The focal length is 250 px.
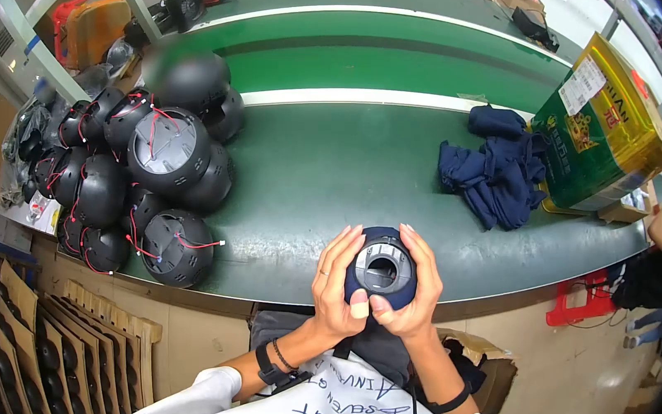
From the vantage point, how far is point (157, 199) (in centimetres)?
35.6

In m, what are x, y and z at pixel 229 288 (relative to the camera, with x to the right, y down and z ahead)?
(-0.174, 0.142, 0.399)

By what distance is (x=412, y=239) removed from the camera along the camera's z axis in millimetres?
314

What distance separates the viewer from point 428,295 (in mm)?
289

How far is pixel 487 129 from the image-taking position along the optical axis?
443mm

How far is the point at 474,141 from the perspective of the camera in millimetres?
470

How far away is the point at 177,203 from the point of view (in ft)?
1.227

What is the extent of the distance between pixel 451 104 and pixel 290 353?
0.586 meters

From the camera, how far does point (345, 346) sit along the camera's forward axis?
18.72 inches

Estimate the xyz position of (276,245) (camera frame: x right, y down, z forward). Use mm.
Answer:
(-90, 64, 417)

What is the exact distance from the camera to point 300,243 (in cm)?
41.6

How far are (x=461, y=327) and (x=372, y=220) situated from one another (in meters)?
1.032

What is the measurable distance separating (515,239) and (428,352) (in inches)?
11.23

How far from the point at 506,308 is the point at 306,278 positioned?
4.854 feet

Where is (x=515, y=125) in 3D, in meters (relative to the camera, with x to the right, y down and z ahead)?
(0.393, -0.169, 0.411)

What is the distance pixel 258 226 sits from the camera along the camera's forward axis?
42.9 cm

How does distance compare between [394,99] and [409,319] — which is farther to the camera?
[394,99]

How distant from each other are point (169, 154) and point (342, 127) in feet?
1.070

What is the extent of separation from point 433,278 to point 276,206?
0.929 feet

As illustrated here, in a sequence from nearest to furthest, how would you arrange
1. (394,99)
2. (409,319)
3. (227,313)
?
(409,319) < (394,99) < (227,313)

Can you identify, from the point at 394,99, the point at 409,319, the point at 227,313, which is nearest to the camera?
the point at 409,319
